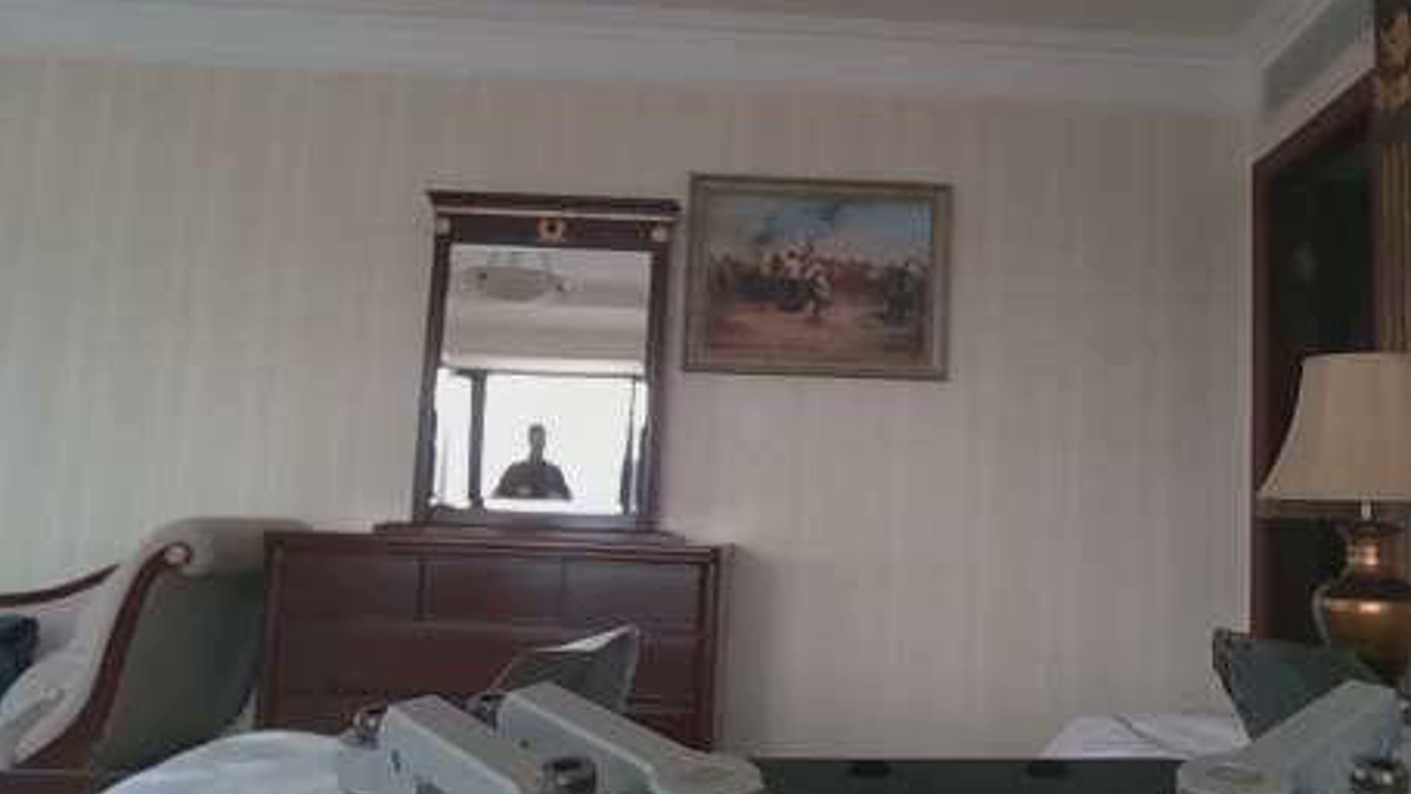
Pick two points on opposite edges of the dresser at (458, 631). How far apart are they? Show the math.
Actual span ≈ 113.0 cm
Edges: (267, 624), (716, 641)
Apparent span = √((716 − 267)² + (641 − 624)²) = 449 px
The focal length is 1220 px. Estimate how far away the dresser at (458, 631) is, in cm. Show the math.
Depth = focal length × actual span ÷ apparent span = 1220 × 113.0 ÷ 449 = 307.0 cm
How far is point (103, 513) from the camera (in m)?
3.506
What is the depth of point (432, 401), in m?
3.548
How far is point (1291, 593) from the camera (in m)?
3.506
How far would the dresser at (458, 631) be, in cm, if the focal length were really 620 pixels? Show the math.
Depth = focal length × actual span ÷ apparent span = 620 × 113.0 ÷ 449 = 156.0 cm
